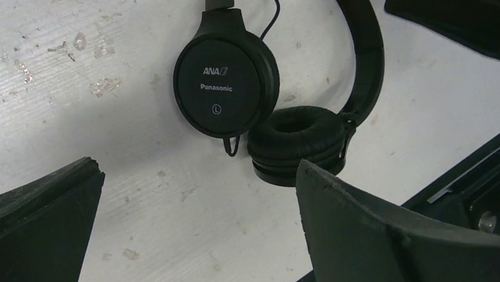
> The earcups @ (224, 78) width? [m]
That'd be about 0.066 m.
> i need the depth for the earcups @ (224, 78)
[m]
Roughly 0.198 m.
